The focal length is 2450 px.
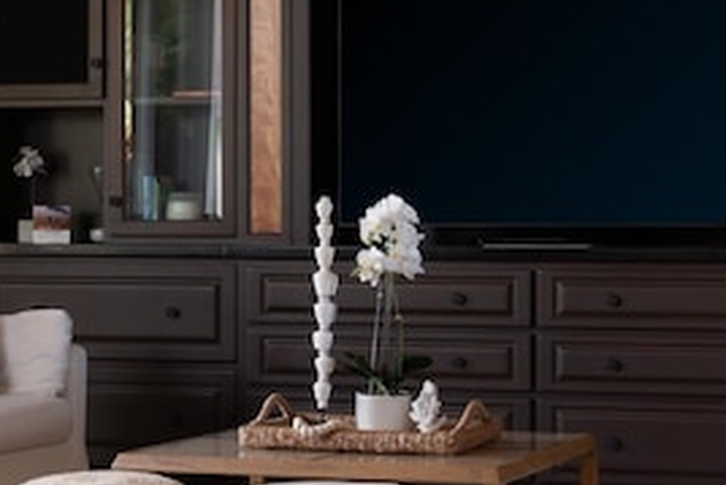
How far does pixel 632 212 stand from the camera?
755cm

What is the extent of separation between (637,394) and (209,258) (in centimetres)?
140

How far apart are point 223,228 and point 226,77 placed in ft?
1.56

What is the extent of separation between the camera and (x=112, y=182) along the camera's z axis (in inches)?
306

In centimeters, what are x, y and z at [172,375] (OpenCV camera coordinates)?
(-60, 42, 772)

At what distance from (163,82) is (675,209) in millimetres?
1657

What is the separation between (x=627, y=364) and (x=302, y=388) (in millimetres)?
1017

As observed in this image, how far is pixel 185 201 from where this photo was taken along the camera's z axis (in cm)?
773

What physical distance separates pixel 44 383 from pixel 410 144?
1495 mm

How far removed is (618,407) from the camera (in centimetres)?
728

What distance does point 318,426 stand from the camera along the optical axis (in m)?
5.71

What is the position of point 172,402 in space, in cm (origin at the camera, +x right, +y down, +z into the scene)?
(-60, 50, 772)

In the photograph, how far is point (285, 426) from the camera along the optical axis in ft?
18.9

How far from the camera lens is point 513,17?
25.1 ft

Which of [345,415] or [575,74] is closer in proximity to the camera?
[345,415]

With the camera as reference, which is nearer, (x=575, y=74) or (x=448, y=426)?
(x=448, y=426)

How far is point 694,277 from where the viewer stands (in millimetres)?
7195

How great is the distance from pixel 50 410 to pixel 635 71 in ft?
6.88

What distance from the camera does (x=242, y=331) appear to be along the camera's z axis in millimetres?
7627

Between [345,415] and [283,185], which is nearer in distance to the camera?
[345,415]

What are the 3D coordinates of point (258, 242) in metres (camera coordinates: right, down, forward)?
(-0.32, 0.00, 7.58)
